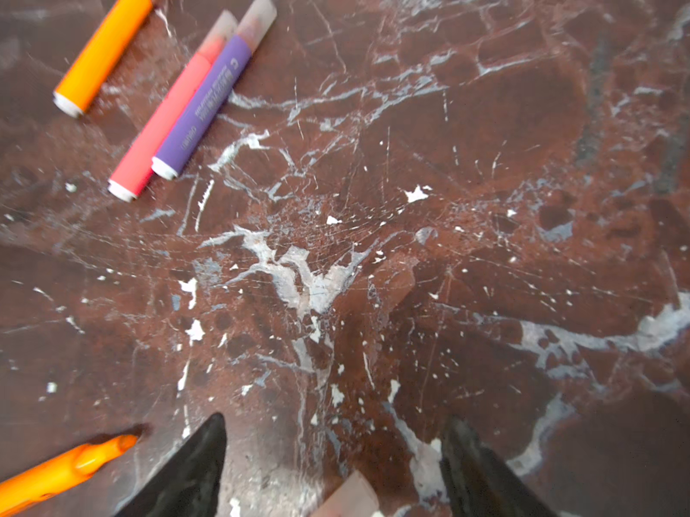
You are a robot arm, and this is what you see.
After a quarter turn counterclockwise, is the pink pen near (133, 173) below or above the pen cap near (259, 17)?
below

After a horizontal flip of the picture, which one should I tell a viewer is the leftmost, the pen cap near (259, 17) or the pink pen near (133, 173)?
the pen cap

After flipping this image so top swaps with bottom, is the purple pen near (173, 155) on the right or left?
left

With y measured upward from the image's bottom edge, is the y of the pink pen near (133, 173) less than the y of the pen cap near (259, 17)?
yes

